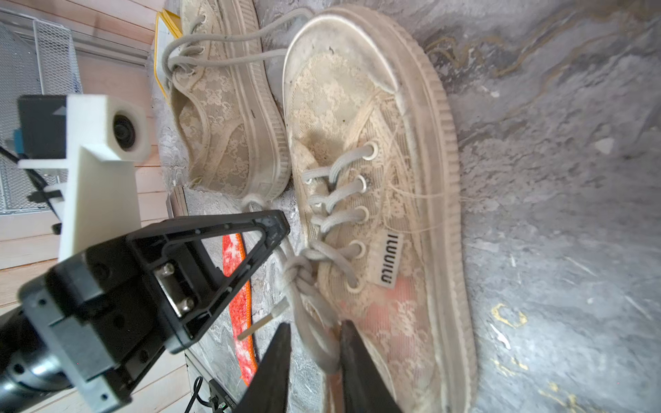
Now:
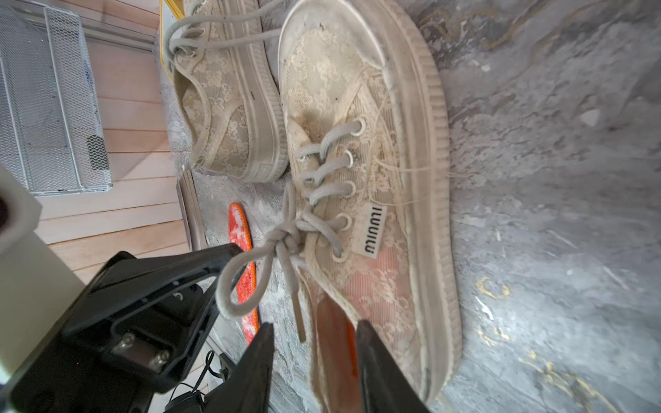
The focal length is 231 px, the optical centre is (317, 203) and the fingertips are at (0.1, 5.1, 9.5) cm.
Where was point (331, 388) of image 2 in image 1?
out of view
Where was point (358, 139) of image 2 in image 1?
[370, 164]
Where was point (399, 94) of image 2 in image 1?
[413, 119]
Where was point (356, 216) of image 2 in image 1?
[370, 244]
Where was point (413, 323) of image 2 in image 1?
[432, 357]
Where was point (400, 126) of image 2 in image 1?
[415, 151]
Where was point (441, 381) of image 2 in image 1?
out of view
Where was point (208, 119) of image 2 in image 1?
[208, 137]
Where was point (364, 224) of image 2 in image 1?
[380, 252]
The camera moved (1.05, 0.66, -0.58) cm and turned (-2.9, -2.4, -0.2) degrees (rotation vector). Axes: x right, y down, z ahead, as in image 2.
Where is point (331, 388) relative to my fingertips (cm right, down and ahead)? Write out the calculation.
Same point in image 1: out of view, so can't triangulate
Estimated depth ≈ 12.9 cm
Right of the camera ≈ 0.8 cm
Down from the camera ≈ 9.6 cm
From the fingertips = (right, down, depth) - fingertips = (0.8, 9.6, 12.9) - (0.1, 5.1, 9.5) = (0.7, 4.5, 3.4) cm
Is that point where the fingertips would close? no
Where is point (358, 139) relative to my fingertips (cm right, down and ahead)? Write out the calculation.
Same point in image 1: (370, 164)
Lens distortion: small
With the camera's turn undone = (370, 164) rotated by (2.9, 2.4, 0.2) degrees = (381, 152)
Disparity in x = 381 - 358 = 23 px
Pixels from centre = 381 - 317 = 64 px
Depth = (focal length × move right - pixels from centre × move ahead) / disparity = (231 × 1.05 - 64 × (-0.58)) / 23 = (242.55 - (-37.12)) / 23 = 279.67 / 23 = 12.2 cm
Right of the camera ≈ 2.2 cm
Down from the camera ≈ -3.1 cm
From the fingertips = (right, down, depth) - fingertips = (2.2, -3.1, 12.2) - (0.1, 5.1, 9.5) = (2.1, -8.2, 2.7) cm
Is that point where the fingertips would close? no
